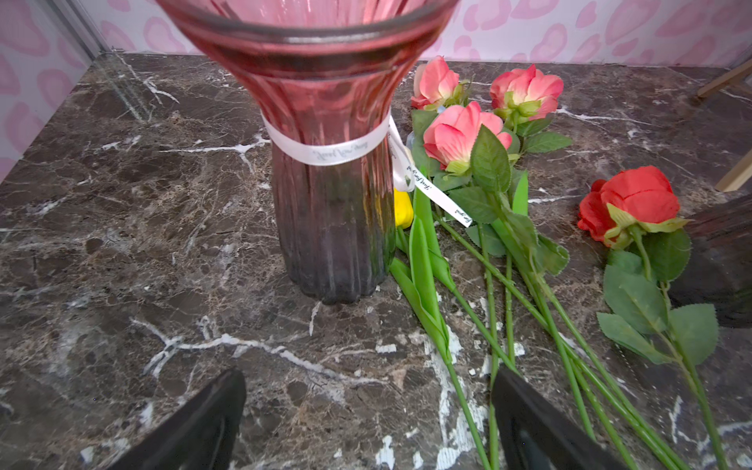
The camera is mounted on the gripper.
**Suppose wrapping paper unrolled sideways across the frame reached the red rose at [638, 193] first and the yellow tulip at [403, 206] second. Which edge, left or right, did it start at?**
right

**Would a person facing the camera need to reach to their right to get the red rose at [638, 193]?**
no

